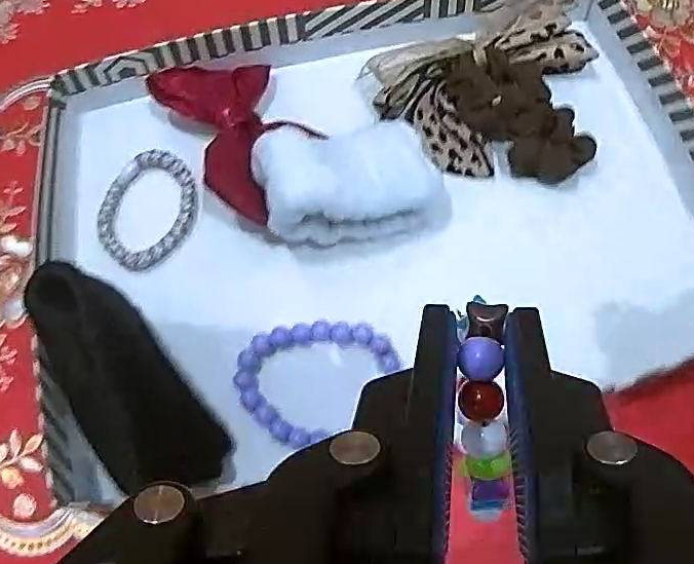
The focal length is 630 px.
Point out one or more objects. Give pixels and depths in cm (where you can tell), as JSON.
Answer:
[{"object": "silver chain bracelet", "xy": [148, 209]}, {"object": "white tray", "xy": [382, 268], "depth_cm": 29.6}, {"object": "purple bead bracelet", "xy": [320, 366]}, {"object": "multicoloured bead bracelet", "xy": [482, 412]}]

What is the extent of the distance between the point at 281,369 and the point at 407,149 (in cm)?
11.4

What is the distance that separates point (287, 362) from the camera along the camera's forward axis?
28.1 cm

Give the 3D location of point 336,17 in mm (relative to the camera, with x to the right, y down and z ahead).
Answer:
(-9, -141, 322)

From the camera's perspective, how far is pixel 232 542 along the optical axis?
0.076 meters

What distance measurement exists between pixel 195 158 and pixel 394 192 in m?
0.119

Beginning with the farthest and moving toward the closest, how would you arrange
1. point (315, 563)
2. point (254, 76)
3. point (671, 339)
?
1. point (254, 76)
2. point (671, 339)
3. point (315, 563)

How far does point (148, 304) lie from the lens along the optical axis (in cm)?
29.7

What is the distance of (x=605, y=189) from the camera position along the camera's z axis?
304 mm

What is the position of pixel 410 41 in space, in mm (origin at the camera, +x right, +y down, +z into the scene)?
(34, -138, 346)

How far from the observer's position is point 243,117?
1.020 ft

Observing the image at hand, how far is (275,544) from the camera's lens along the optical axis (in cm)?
7.0

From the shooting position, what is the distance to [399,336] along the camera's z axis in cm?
28.3

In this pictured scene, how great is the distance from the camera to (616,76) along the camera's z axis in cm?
33.2

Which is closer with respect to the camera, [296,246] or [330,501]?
[330,501]

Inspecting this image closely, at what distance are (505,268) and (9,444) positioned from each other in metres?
0.261

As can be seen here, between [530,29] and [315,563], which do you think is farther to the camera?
[530,29]

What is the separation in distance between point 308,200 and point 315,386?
8.1 cm
